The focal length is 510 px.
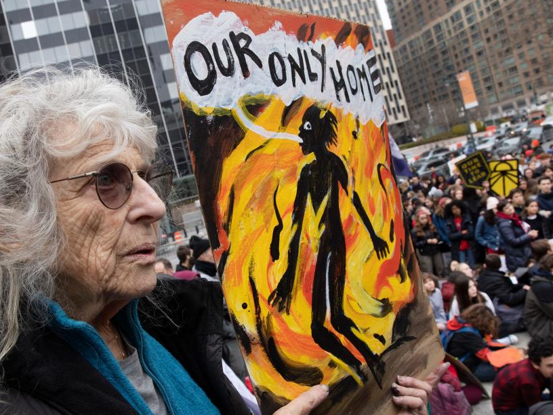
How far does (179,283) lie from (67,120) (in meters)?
0.67

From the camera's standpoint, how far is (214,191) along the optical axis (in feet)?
4.25

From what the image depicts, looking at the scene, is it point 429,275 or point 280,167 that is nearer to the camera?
point 280,167

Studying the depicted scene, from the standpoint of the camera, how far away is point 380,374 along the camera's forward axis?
5.32ft

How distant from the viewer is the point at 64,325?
3.65 feet

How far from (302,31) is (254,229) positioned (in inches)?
28.1

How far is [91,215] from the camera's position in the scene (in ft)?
4.00

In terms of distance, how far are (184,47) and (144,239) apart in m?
0.49

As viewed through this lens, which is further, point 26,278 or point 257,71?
point 257,71

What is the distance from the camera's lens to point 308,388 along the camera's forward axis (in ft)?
4.59

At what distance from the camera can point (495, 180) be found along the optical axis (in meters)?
10.6

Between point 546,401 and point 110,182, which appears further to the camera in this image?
point 546,401

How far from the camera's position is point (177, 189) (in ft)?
6.08

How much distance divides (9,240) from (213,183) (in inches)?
19.4

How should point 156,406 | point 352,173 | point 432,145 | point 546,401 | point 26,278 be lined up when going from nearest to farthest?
point 26,278 < point 156,406 < point 352,173 < point 546,401 < point 432,145

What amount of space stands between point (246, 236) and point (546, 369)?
3798 mm

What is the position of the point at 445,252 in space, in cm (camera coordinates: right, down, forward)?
(319, 85, 981)

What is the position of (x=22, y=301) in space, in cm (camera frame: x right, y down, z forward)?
(-57, 21, 114)

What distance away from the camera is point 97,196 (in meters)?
1.22

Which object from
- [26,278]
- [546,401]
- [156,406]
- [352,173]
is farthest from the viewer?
[546,401]

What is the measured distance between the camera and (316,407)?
4.59ft

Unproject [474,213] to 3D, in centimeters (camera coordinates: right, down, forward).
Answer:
(368, 12, 969)

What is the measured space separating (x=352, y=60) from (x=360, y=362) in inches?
42.2
